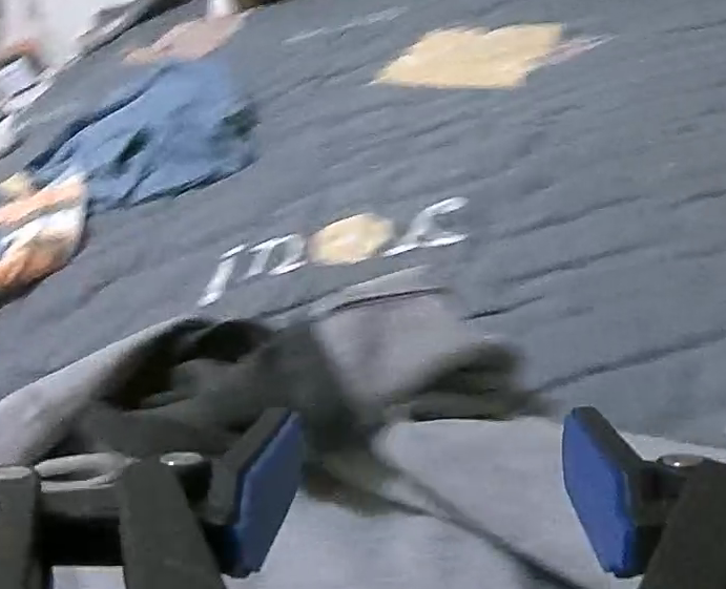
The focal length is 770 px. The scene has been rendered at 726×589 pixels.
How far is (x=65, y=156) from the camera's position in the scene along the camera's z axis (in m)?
0.957

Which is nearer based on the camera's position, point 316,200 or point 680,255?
point 680,255

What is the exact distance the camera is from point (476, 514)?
307mm

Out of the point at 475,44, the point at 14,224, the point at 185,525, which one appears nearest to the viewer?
the point at 185,525

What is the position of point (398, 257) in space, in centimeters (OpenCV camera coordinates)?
(2.5, -2.5, 54.2)

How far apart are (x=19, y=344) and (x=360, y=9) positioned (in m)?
0.808

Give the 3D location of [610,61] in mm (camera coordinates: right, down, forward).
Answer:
(243, -229, 723)

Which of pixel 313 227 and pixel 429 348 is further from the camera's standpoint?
pixel 313 227

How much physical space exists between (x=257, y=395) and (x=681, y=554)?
0.916ft

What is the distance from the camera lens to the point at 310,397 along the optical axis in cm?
32.2

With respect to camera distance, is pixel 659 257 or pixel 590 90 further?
pixel 590 90

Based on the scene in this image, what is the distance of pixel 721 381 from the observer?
1.157 ft

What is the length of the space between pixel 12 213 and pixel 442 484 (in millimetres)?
678

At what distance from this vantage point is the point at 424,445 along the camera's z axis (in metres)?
0.322

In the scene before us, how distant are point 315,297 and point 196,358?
109 millimetres

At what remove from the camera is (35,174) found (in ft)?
3.073

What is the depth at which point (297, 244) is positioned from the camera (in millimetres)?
601

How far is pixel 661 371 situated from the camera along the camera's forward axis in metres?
0.374

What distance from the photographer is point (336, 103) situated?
0.854m

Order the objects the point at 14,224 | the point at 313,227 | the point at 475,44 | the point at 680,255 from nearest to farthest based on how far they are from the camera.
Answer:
the point at 680,255, the point at 313,227, the point at 14,224, the point at 475,44

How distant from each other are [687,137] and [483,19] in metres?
0.488

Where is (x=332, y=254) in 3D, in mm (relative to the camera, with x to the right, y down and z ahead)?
(-22, -29, 572)

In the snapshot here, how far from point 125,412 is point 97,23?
1.601 metres
